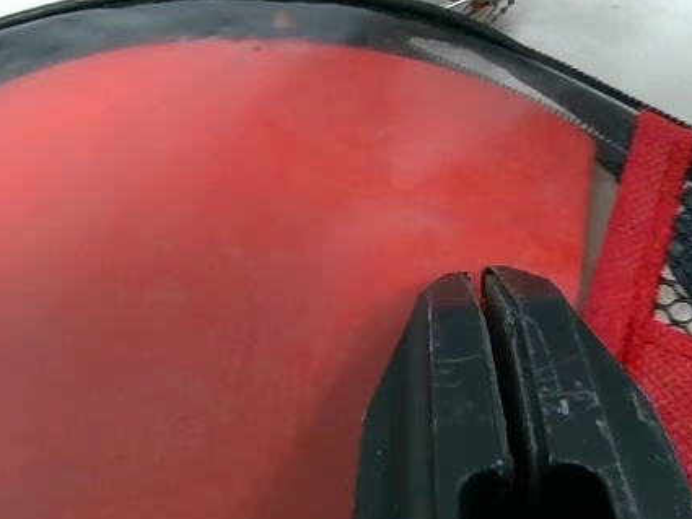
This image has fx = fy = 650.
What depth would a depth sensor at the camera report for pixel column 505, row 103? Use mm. 124 millimetres
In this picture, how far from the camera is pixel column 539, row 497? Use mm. 60 millimetres
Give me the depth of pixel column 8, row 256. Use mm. 113 millimetres
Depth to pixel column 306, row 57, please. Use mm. 132 millimetres
